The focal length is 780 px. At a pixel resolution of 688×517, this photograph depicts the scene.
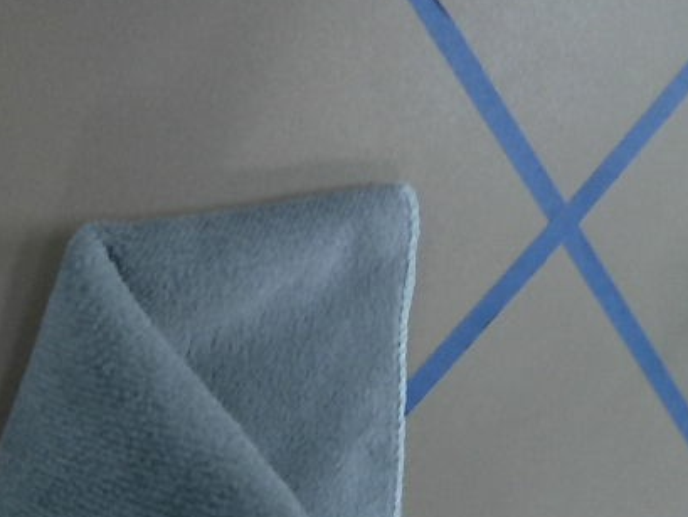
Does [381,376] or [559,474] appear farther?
[559,474]

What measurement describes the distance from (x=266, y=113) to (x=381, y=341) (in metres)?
0.09

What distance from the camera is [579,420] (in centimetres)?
32.3

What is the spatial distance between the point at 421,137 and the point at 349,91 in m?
0.03

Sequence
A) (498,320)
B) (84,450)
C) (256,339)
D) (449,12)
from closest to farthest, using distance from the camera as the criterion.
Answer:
(84,450), (256,339), (449,12), (498,320)

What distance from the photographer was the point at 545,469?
0.32 meters

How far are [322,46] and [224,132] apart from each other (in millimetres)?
43

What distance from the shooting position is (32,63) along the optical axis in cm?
20.7

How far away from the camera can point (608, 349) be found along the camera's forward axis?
12.80 inches

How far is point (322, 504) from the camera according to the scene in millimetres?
266

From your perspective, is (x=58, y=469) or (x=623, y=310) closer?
(x=58, y=469)

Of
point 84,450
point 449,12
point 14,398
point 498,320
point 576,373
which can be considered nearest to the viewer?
point 84,450

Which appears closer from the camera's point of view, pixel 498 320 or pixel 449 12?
pixel 449 12

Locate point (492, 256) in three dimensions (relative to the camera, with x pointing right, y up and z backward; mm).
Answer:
(54, 1, -291)

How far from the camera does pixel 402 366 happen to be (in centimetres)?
27.5

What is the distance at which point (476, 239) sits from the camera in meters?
0.29

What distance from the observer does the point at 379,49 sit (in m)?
0.26

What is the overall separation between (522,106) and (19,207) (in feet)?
0.58

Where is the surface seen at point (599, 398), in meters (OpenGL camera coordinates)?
(0.104, -0.057, -0.327)

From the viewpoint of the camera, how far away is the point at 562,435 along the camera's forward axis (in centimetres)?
32.0

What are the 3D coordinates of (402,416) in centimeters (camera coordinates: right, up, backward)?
(2.1, -5.6, -27.8)

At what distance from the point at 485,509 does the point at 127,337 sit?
0.557ft

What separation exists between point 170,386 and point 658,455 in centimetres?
23.9
